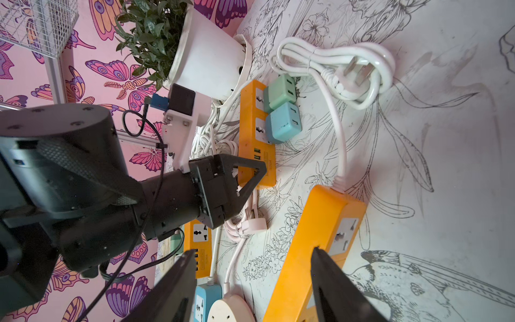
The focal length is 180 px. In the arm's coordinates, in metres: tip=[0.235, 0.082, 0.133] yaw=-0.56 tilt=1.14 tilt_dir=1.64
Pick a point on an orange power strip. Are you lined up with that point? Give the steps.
Orange power strip: pixel (254, 148)
Going straight down, the gripper lands at: (362, 248)
Error right in the picture ≈ -0.098 m
Error up in the picture ≈ 0.115 m
Picture right, in the arm's axes = (cos(yaw), sin(yaw)) = (cos(-0.56), sin(-0.56)) = (0.847, -0.531)
Picture up, in the arm's axes = (-sin(yaw), cos(yaw)) = (0.531, 0.847)
Move = error right · picture right + error up · picture up = -0.098 · (0.847, -0.531) + 0.115 · (0.531, 0.847) = (-0.022, 0.149) m
New position = tip + move = (0.235, 0.082) + (-0.022, 0.149) = (0.213, 0.231) m
Distance to move = √((-0.022)² + 0.149²) = 0.151 m
Lined up (within 0.02 m)? 0.151 ≥ 0.02, so no
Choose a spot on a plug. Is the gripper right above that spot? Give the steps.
Plug: pixel (279, 92)
Going straight down, the gripper lands at: (362, 248)
Error right in the picture ≈ -0.061 m
Error up in the picture ≈ 0.188 m
Picture right, in the arm's axes = (cos(yaw), sin(yaw)) = (cos(-0.56), sin(-0.56)) = (0.847, -0.531)
Picture up, in the arm's axes = (-sin(yaw), cos(yaw)) = (0.531, 0.847)
Move = error right · picture right + error up · picture up = -0.061 · (0.847, -0.531) + 0.188 · (0.531, 0.847) = (0.048, 0.192) m
New position = tip + move = (0.235, 0.082) + (0.048, 0.192) = (0.283, 0.274) m
Distance to move = √(0.048² + 0.192²) = 0.198 m
Lined up (within 0.02 m)? 0.198 ≥ 0.02, so no
